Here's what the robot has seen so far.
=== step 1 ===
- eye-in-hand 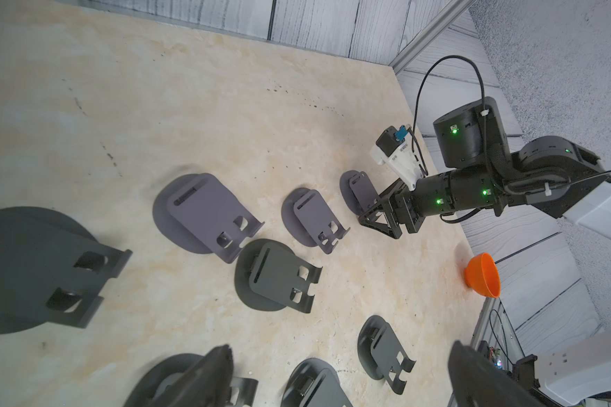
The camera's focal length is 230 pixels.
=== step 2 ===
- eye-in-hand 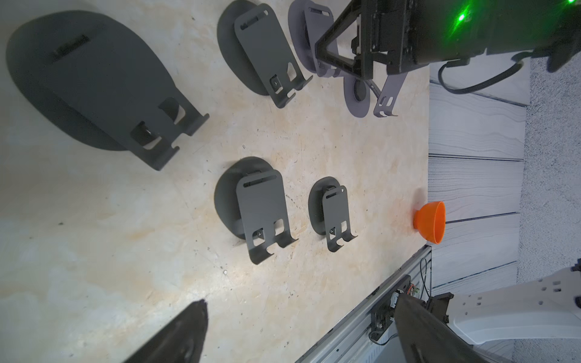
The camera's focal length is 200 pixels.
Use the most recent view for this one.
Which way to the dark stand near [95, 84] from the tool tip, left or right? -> Confirmed: left.
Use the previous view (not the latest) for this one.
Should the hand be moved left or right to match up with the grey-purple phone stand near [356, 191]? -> My answer: right.
